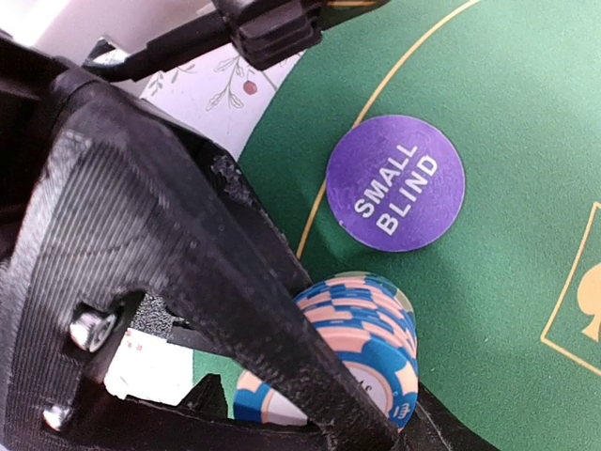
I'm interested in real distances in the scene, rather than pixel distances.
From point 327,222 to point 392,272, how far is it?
0.028 meters

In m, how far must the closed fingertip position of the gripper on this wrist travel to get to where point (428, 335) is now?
0.043

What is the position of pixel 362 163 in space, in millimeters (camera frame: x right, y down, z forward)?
(20, -20, 104)

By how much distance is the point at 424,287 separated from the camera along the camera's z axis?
0.098 meters

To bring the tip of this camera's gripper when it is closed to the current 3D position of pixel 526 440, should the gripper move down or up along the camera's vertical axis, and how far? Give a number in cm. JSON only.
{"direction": "down", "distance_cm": 2.8}

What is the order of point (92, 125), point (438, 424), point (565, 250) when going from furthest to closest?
point (565, 250)
point (438, 424)
point (92, 125)

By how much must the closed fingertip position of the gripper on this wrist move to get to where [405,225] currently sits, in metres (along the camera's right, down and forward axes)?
(0.031, -0.052, 0.005)

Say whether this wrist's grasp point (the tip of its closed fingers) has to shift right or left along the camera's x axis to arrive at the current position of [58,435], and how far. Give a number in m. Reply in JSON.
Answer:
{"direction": "left", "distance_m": 0.050}

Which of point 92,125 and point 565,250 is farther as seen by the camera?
point 565,250

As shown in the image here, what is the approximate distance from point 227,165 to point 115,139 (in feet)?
0.165

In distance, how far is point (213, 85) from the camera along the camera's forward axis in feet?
0.434

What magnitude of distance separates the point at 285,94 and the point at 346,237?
61 mm

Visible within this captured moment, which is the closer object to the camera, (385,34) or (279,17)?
(279,17)

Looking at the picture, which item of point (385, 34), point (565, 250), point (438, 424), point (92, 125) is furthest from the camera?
point (385, 34)

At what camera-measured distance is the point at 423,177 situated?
0.323 feet

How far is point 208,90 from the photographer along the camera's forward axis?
0.133m

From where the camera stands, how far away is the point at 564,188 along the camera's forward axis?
88 mm

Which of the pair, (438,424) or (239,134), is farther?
(239,134)

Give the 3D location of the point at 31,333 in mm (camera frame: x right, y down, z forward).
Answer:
(-43, 17, 36)

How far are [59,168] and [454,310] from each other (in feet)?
0.354

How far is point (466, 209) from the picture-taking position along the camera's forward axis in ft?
0.320

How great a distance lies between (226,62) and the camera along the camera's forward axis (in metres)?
0.132

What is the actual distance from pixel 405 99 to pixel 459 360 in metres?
0.094

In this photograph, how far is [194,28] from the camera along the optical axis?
0.070 metres

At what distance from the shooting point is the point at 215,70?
133 millimetres

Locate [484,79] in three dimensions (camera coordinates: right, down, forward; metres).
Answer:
(0.069, -0.055, 0.100)

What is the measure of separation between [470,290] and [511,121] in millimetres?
63
